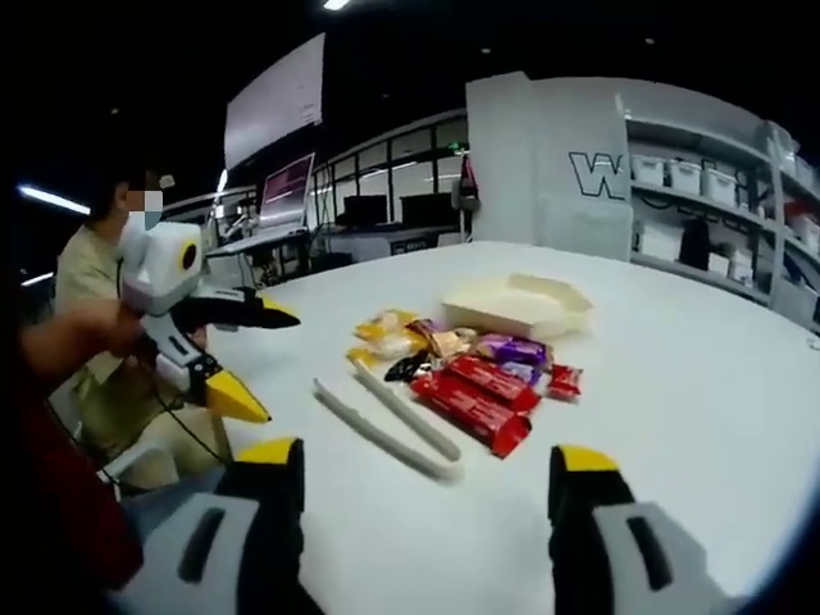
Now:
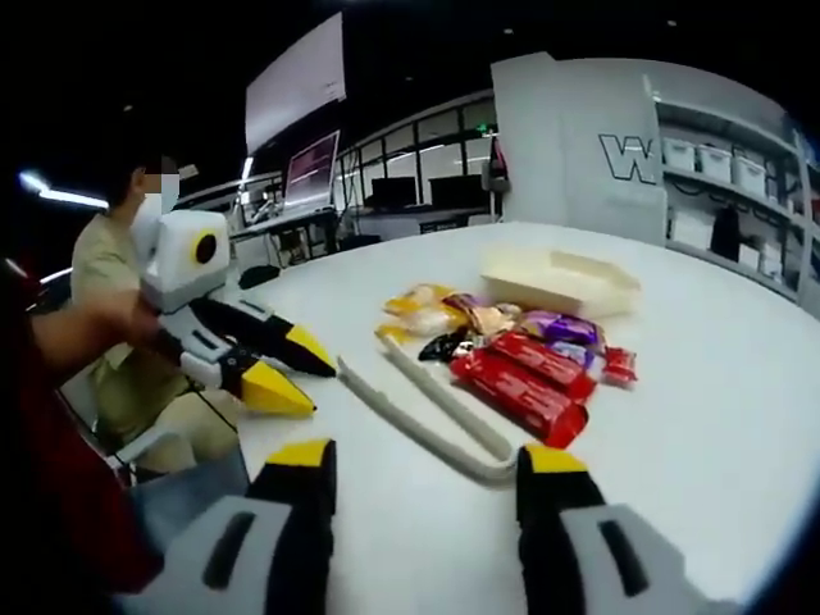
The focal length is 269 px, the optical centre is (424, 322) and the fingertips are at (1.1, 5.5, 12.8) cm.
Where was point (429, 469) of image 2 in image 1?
[392, 471]
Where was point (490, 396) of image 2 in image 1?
[444, 410]
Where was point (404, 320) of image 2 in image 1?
[371, 345]
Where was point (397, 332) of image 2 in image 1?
[366, 356]
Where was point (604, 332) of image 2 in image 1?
[553, 351]
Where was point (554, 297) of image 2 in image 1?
[506, 322]
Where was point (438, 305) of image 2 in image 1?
[402, 331]
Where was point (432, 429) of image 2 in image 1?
[396, 438]
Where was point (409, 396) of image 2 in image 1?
[376, 411]
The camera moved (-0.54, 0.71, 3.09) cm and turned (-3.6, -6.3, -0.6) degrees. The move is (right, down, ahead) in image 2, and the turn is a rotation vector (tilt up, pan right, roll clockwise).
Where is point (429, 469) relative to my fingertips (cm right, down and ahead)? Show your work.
Match in image 1: (392, 471)
Lens distortion: too large to triangulate
Depth ~ 12.1 cm
Right of the camera ~ 0.2 cm
Down from the camera ~ 7.3 cm
Offset = (right, down, depth) - fingertips = (0.2, 7.3, 12.1) - (1.1, 5.5, 12.8) = (-0.9, 1.8, -0.7) cm
If I closed now, would that point be between the fingertips? no
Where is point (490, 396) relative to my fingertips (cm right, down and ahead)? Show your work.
Match in image 1: (444, 410)
Lens distortion: too large to triangulate
Depth ~ 15.7 cm
Right of the camera ~ 4.0 cm
Down from the camera ~ 4.5 cm
Offset = (right, down, depth) - fingertips = (4.0, 4.5, 15.7) - (1.1, 5.5, 12.8) = (2.9, -1.0, 2.9) cm
If I closed now, would that point be between the fingertips? no
